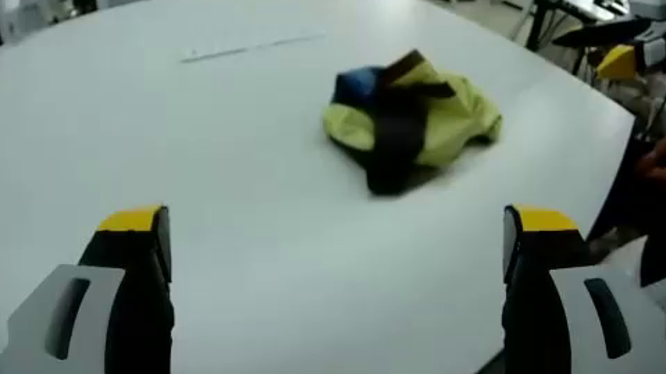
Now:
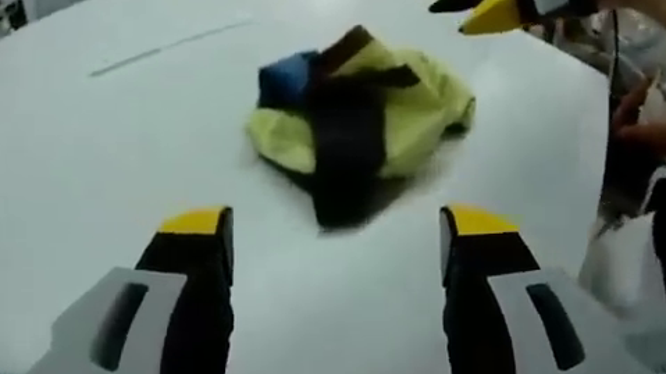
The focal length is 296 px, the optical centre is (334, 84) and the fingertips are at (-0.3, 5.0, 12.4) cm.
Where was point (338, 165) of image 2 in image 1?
[388, 149]
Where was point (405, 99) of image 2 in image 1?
[443, 107]
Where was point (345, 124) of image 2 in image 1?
[397, 120]
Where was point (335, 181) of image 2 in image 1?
[384, 161]
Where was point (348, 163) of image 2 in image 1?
[395, 148]
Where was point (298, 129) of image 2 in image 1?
[362, 120]
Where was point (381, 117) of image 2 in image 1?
[424, 118]
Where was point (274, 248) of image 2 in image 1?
[333, 204]
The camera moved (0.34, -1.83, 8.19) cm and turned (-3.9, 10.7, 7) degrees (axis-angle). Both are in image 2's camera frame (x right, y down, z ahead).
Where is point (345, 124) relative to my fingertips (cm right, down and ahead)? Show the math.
In image 1: (397, 120)
Lens distortion: small
Without the rotation = (397, 120) rotated by (3.9, -10.7, -7) degrees = (343, 95)
Disparity in y = 95 − 124 = -29 px
Pixels from centre = 95 − 84 = 11 px
Depth = (focal length × move down − pixels from centre × move ahead) ÷ disparity = (296 × (-1.83) − 11 × 8.19) ÷ (-29) = (-541.68 − 90.09) ÷ (-29) = -631.77 ÷ (-29) = 21.8 cm
Right of the camera = (x − centre x) × depth ÷ focal length = (345 − 334) × 21.8 ÷ 296 = 0.8 cm
Down from the camera = (y − centre y) × depth ÷ focal length = (124 − 84) × 21.8 ÷ 296 = 2.9 cm
Offset = (right, down, depth) − fingertips = (0.8, 2.9, 21.8) − (-0.3, 5.0, 12.4) = (1.1, -2.1, 9.4) cm
Between the fingers? no
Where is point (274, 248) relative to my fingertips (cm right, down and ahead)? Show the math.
In image 1: (333, 204)
Lens distortion: too large to triangulate
Depth by eye ≈ 17.7 cm
Right of the camera ≈ -4.1 cm
Down from the camera ≈ 11.2 cm
Offset = (right, down, depth) − fingertips = (-4.1, 11.2, 17.7) − (-0.3, 5.0, 12.4) = (-3.8, 6.2, 5.3) cm
Between the fingers? no
